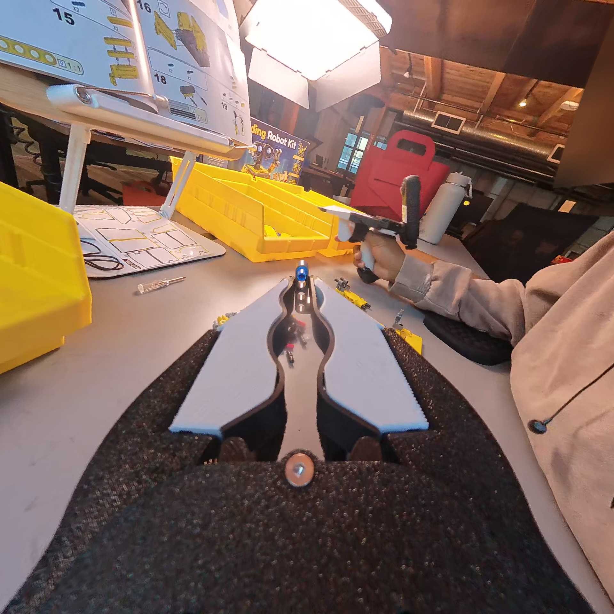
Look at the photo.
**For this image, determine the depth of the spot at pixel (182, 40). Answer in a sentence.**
The spot at pixel (182, 40) appears at a camera distance of 29.6 cm.

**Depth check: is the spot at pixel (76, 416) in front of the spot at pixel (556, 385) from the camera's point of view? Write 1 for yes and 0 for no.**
1

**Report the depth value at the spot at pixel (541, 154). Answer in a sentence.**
Looking through the camera, the spot at pixel (541, 154) is about 497.0 cm away.

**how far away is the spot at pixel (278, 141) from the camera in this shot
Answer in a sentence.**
The spot at pixel (278, 141) is at a depth of 68.1 cm.

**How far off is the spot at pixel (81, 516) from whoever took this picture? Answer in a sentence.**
The z-distance from the camera to the spot at pixel (81, 516) is 4.9 cm.

